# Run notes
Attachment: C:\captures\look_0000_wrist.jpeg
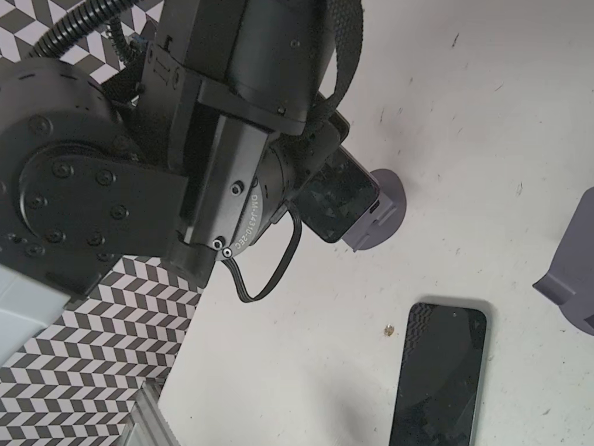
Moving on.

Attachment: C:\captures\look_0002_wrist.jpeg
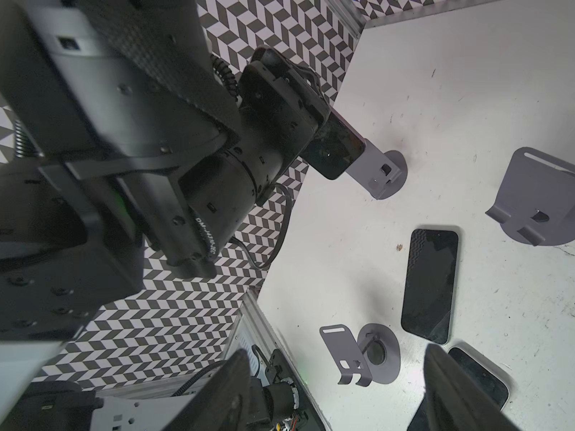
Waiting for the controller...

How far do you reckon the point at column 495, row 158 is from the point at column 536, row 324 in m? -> Around 0.197 m
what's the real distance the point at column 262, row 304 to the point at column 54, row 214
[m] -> Around 0.580 m
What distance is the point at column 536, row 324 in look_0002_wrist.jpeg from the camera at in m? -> Around 0.214 m
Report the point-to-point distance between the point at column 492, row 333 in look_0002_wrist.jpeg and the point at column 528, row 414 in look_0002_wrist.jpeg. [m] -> Around 0.079 m
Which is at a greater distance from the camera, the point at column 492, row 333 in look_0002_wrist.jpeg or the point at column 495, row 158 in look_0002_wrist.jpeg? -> The point at column 495, row 158 in look_0002_wrist.jpeg
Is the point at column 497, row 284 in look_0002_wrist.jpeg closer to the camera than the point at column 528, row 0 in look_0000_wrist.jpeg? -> Yes
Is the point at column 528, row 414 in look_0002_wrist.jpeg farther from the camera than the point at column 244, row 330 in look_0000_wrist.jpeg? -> No
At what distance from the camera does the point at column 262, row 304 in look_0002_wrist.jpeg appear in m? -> Around 0.656 m
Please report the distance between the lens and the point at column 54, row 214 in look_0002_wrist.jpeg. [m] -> Around 0.125 m
